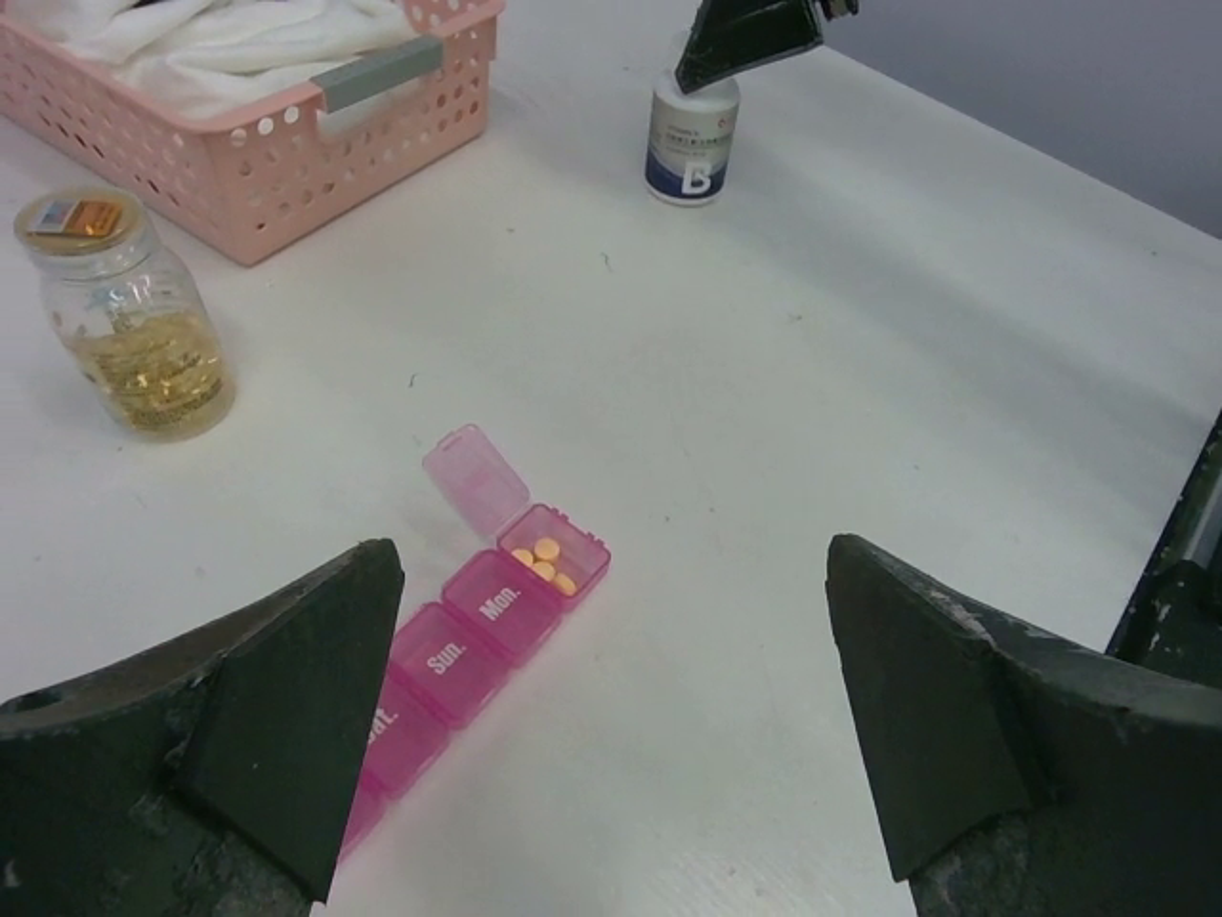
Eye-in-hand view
A ruler laid along the jar would read about 0.097 metres.
The Euclidean distance from the pill box @ (x=459, y=640) to the jar @ (x=132, y=335) measures 0.164 metres.
